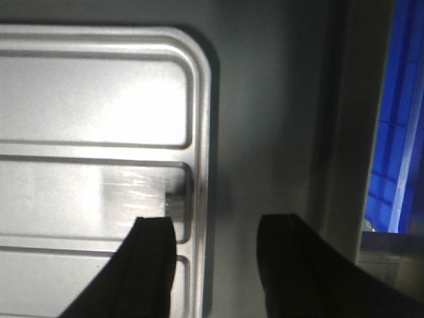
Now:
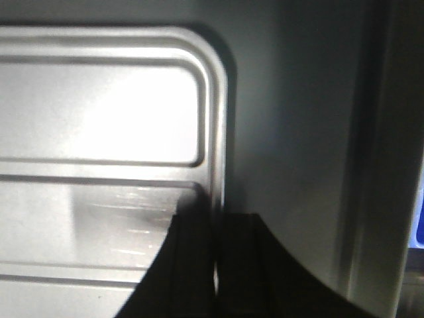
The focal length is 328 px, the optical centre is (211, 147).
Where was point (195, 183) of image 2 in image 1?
[183, 163]
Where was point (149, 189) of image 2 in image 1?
[143, 168]
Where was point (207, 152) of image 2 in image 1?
[194, 135]
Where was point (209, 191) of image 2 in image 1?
[196, 171]
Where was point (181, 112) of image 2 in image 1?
[171, 100]
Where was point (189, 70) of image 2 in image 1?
[178, 64]
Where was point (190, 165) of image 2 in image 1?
[179, 147]
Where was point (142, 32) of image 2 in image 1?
[139, 32]
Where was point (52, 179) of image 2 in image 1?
[58, 159]
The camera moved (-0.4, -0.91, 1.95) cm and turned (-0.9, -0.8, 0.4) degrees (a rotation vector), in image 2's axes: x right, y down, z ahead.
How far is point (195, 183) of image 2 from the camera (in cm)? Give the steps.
Same point in image 1: (183, 163)
Lens distortion: small
Without the rotation = (183, 163) rotated by (0.9, 0.8, -0.4) degrees = (188, 158)
Disparity in y = 158 − 183 = -25 px
Pixels from centre = 158 − 147 = 11 px
Depth = (focal length × move down − pixels from centre × move ahead) / disparity = (328 × (-0.91) − 11 × 1.95) / (-25) = (-298.48 − 21.45) / (-25) = -319.93 / (-25) = 12.8 cm
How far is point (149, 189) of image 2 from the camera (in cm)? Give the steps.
Same point in image 1: (143, 168)
Lens distortion: small
Without the rotation = (143, 168) rotated by (0.9, 0.8, -0.4) degrees = (148, 163)
Disparity in y = 163 − 189 = -26 px
Pixels from centre = 163 − 147 = 16 px
Depth = (focal length × move down − pixels from centre × move ahead) / disparity = (328 × (-0.91) − 16 × 1.95) / (-26) = (-298.48 − 31.2) / (-26) = -329.68 / (-26) = 12.7 cm
